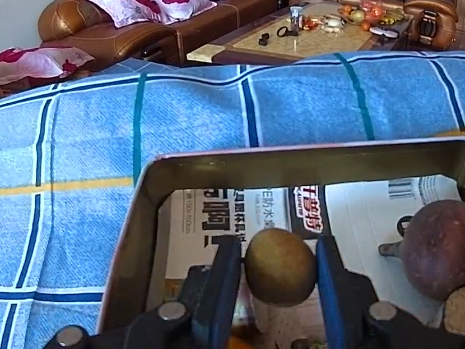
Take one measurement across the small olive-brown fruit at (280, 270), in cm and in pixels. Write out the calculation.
True size ≈ 2.6 cm
Edges: (280, 229), (280, 307)
Size in the image = 307 − 229 = 78 px
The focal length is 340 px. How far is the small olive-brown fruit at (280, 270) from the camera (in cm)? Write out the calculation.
Distance = focal length × true size / size in the image = 340 × 2.6 / 78 = 11.3 cm
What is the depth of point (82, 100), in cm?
22.4
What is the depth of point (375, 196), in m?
0.210
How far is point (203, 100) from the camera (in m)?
0.229
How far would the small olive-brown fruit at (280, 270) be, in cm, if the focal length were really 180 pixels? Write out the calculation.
Distance = focal length × true size / size in the image = 180 × 2.6 / 78 = 6.0 cm
